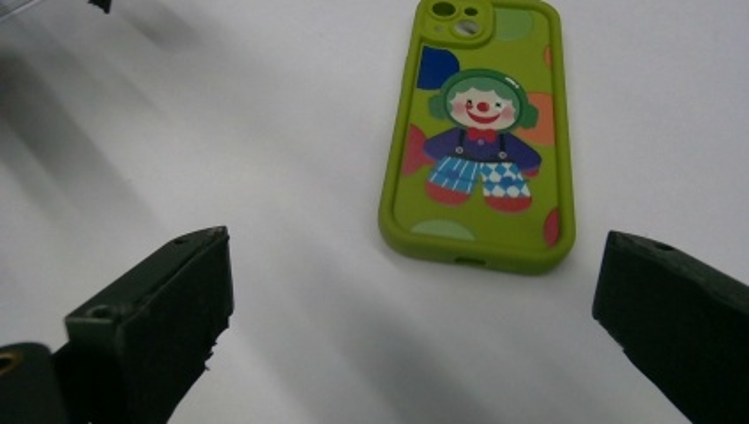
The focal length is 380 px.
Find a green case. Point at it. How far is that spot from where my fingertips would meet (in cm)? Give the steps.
Where the fingertips would meet: pixel (404, 241), depth ≈ 11.2 cm
Green case: pixel (477, 207), depth ≈ 15.1 cm
Forward = object depth − fingertip depth = 15.1 − 11.2 = 3.9 cm
Right of the fingertips ≈ 3.2 cm
Down from the fingertips ≈ -1.0 cm
Total distance = √(forward² + right² + down²) = √(3.9² + 3.2² + (-1.0)²) = 5.1 cm
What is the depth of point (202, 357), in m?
0.074
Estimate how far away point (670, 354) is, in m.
0.072
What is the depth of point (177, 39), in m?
0.220
